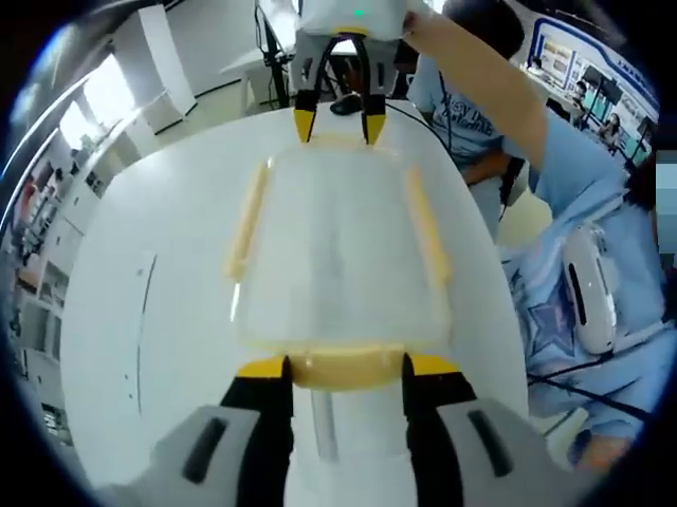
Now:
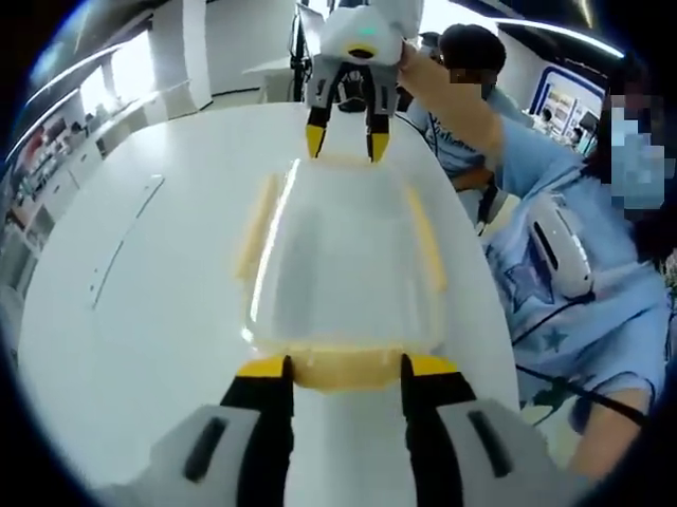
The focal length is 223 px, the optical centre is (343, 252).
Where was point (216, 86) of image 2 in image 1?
[196, 87]
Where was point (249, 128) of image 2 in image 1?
[231, 162]
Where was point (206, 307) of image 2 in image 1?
hidden
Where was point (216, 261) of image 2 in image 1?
hidden
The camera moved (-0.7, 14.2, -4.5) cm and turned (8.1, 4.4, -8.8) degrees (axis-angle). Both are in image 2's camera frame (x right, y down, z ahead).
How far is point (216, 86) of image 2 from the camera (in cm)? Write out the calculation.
Same point in image 1: (196, 87)
Lens distortion: too large to triangulate
Depth by eye ≈ 313.8 cm
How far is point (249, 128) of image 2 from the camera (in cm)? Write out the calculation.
Same point in image 1: (231, 162)
Lens distortion: too large to triangulate
Depth by eye ≈ 46.5 cm
